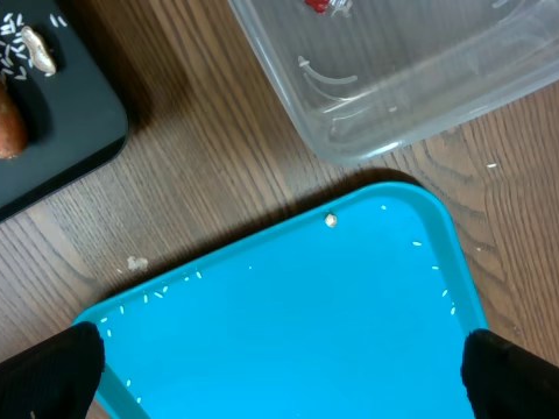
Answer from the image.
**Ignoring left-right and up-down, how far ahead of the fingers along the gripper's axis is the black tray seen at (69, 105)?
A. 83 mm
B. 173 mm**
B

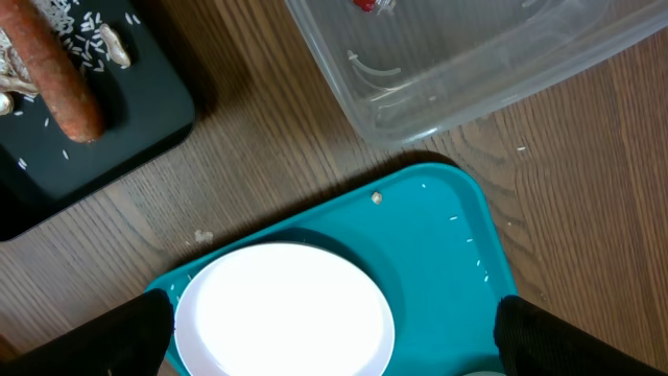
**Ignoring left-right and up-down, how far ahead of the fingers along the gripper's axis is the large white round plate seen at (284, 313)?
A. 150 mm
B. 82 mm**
A

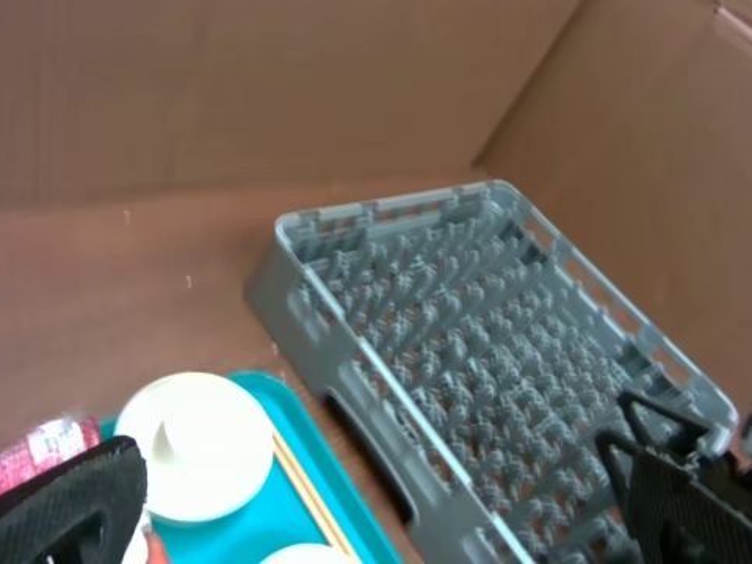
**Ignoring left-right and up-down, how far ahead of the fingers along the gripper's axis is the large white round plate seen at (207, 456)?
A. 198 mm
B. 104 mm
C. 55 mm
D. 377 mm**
A

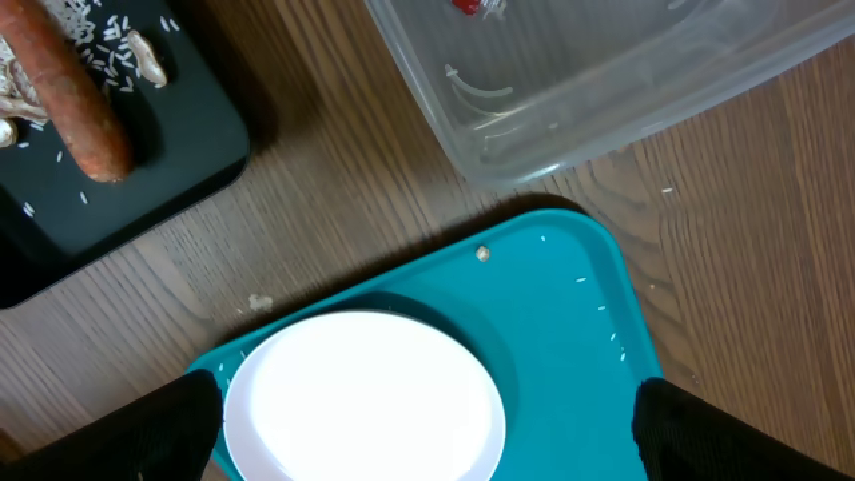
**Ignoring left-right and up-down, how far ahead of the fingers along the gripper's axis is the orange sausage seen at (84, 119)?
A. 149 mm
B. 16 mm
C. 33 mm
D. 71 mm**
A

